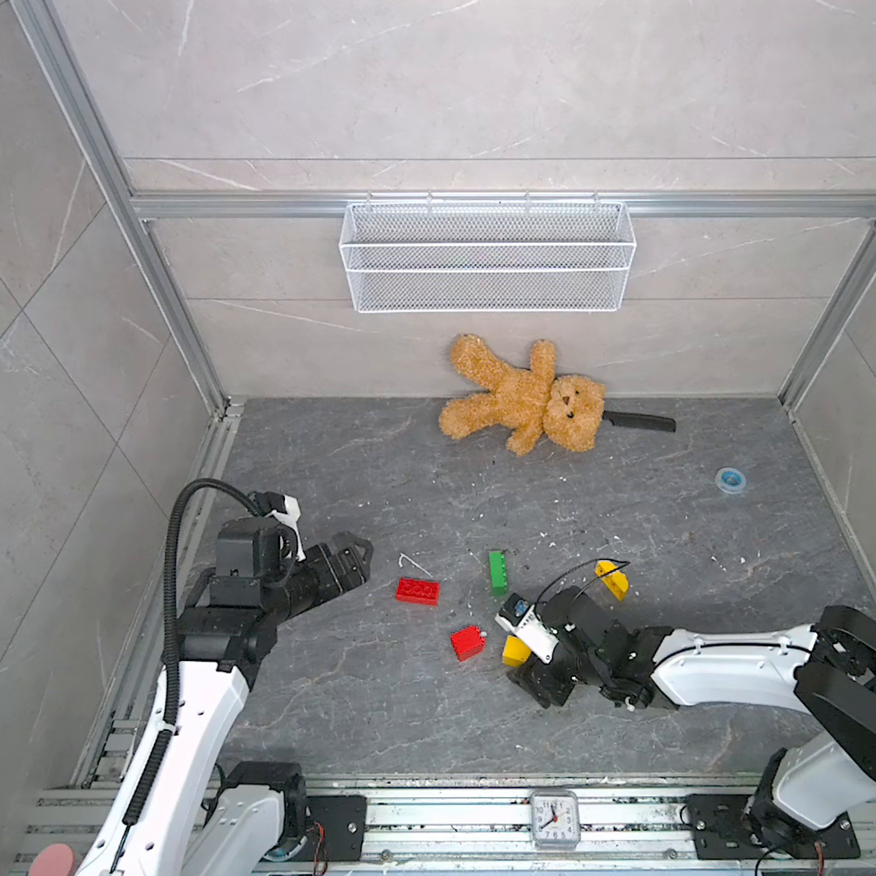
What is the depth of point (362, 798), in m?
0.781
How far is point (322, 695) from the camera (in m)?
0.860
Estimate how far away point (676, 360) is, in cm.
120.2
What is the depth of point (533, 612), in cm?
78.5
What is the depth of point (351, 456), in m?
1.145
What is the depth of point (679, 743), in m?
0.823
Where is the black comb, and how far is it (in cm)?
(645, 421), 119.6 cm
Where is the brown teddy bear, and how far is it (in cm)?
(533, 402), 113.4 cm
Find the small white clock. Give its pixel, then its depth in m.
(556, 817), 0.747 m
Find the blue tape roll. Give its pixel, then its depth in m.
(730, 481), 1.103 m
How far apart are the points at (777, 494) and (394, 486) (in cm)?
70.1
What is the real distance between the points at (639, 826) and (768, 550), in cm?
49.3
